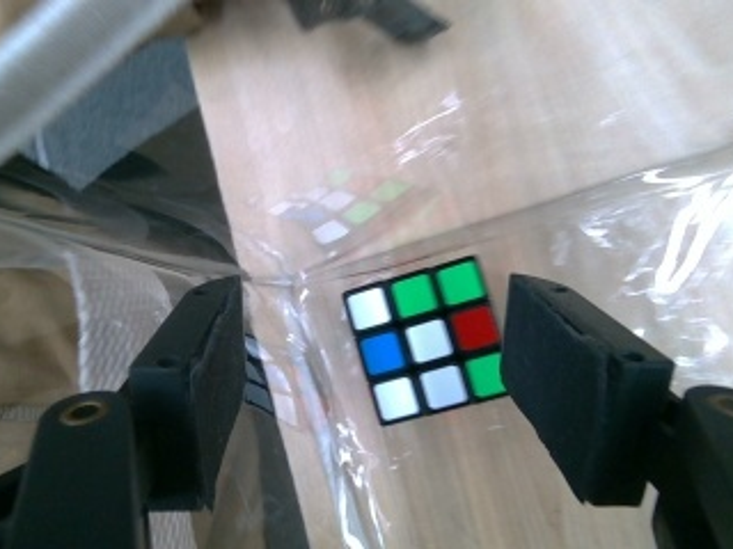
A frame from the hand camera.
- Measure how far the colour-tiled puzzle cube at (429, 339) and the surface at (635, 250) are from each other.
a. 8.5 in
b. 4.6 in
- b.
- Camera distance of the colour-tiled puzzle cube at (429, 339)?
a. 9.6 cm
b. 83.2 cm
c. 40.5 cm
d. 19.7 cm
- d.
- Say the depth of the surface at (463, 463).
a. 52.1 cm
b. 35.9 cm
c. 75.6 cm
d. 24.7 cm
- d.
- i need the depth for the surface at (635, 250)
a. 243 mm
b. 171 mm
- a.
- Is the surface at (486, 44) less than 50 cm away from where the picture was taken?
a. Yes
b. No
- a.
